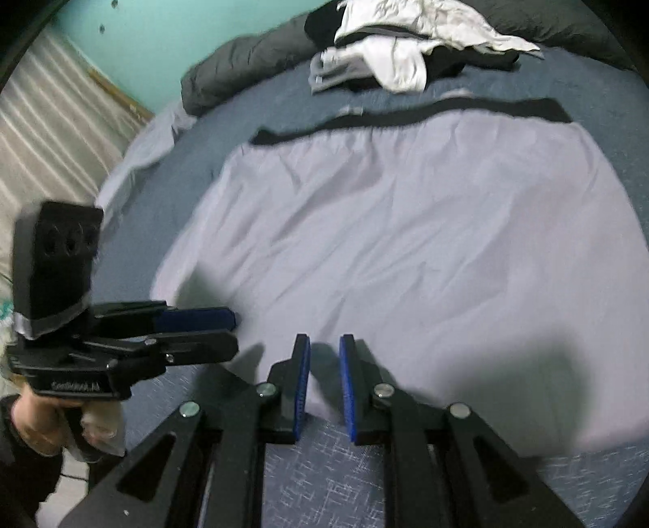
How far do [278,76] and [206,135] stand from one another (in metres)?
0.312

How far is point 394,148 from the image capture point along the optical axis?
8.48 inches

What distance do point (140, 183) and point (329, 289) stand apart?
1047mm

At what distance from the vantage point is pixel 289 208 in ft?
0.753

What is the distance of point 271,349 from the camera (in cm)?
17.6

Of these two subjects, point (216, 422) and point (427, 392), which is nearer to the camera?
point (216, 422)

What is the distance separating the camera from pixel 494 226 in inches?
5.30

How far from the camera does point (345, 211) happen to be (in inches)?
8.11

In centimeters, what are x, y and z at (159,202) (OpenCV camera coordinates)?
(-45.0, -21.1, 54.9)

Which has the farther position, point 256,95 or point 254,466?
point 256,95

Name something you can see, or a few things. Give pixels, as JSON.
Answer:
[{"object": "dark pillow", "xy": [243, 60]}]

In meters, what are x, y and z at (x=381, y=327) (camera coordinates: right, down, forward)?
(0.035, 0.029, 0.147)

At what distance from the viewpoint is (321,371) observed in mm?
151

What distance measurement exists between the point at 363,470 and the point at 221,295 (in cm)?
19.4

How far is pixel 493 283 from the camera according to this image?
124mm

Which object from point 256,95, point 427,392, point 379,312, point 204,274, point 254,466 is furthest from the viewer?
point 256,95

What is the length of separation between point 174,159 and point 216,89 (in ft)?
1.090

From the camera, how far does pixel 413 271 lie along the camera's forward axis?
15.3cm
